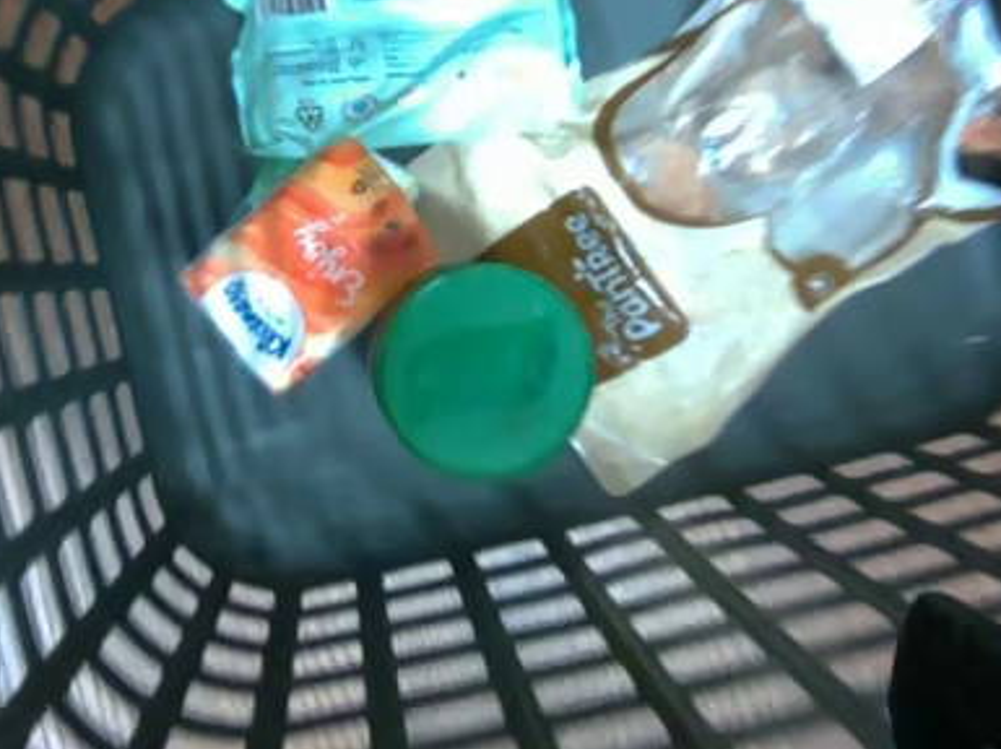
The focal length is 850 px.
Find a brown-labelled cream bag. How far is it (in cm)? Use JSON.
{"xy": [622, 289], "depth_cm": 32.6}
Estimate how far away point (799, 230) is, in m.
0.330
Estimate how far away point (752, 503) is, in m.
0.320
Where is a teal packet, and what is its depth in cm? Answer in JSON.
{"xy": [399, 45], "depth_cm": 29.9}
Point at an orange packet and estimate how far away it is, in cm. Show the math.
Pixel: (308, 266)
Opposite edges: (226, 337), (401, 186)
Span in the image = √((401 - 226)² + (337 - 186)²) = 231 px
True span ≈ 7.8 cm
Depth = focal length × true span / span in the image = 850 × 7.8 / 231 = 28.7 cm
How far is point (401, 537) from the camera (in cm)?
33.4
